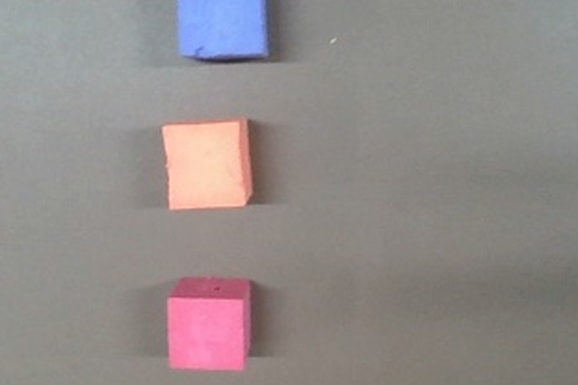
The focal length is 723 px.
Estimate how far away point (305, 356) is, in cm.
62.8
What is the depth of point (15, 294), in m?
0.633
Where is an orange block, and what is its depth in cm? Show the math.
Location: (207, 164)
Endpoints: (205, 120), (211, 209)
Size in the image = √((211 − 205)² + (209 − 120)²) = 89 px
Physical size ≈ 6.6 cm
Depth = focal length × physical size / size in the image = 723 × 6.6 / 89 = 53.6 cm
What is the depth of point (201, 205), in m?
0.544
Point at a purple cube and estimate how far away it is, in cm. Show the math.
Location: (223, 12)
Endpoints: (178, 16), (269, 12)
Size in the image = √((269 − 178)² + (16 − 12)²) = 91 px
Physical size ≈ 6.5 cm
Depth = focal length × physical size / size in the image = 723 × 6.5 / 91 = 51.6 cm
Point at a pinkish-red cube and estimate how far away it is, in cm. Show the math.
Location: (207, 322)
Endpoints: (209, 277), (209, 369)
Size in the image = 369 − 277 = 92 px
Physical size ≈ 7.6 cm
Depth = focal length × physical size / size in the image = 723 × 7.6 / 92 = 59.7 cm
